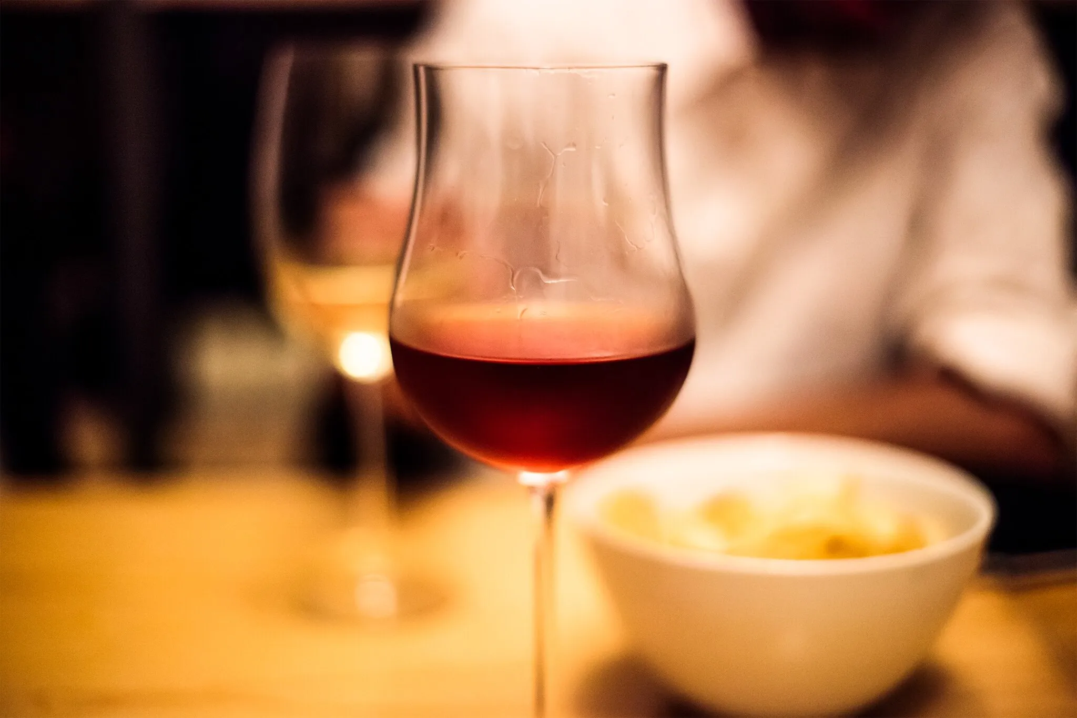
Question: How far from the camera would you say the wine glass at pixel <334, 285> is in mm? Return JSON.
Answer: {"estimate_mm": 557}

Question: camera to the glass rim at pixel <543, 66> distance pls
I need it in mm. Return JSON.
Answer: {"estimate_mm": 393}

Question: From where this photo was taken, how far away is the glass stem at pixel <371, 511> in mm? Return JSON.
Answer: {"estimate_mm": 605}

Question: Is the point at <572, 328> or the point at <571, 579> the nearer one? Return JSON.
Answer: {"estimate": "point at <572, 328>"}

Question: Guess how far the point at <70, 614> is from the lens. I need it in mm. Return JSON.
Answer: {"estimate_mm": 528}

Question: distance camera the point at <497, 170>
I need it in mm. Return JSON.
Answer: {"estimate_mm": 405}

